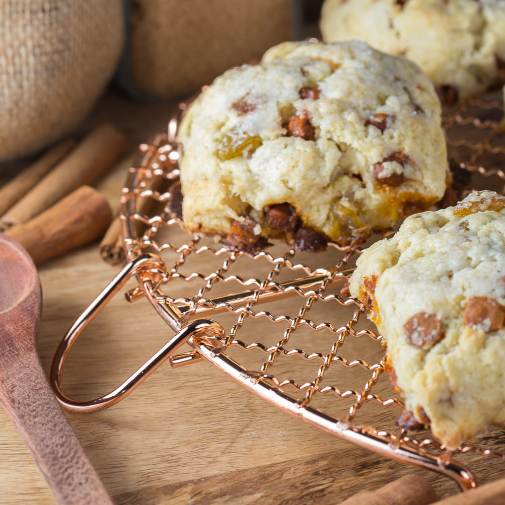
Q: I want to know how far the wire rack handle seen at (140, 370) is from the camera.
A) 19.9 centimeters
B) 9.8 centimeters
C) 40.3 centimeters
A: C
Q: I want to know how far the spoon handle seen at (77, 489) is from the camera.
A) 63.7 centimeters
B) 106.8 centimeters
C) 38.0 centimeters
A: C
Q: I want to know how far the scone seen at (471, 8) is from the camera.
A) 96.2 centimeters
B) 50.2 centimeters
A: B
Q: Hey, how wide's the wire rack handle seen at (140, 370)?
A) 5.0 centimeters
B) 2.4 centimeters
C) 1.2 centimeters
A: B
